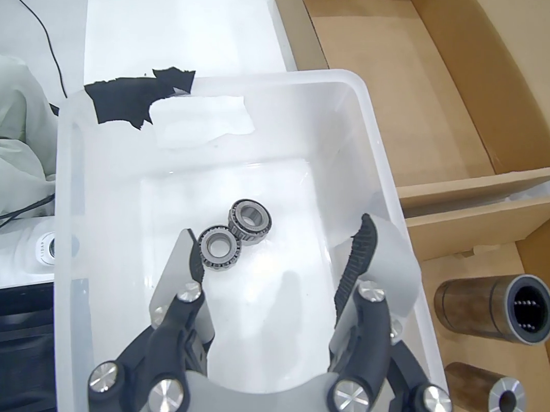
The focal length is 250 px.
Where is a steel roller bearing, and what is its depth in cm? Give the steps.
Position in the image: (249, 218)
Endpoints: (231, 209), (267, 233)
Size in pixels = sqrt((267 - 231)^2 + (233 - 209)^2) = 43 px
Actual size: about 3.6 cm
Depth = focal length * actual size / size in pixels = 250 * 3.6 / 43 = 20.9 cm
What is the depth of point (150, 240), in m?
0.22
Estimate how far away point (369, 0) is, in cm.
30.4
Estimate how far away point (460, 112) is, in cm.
27.5
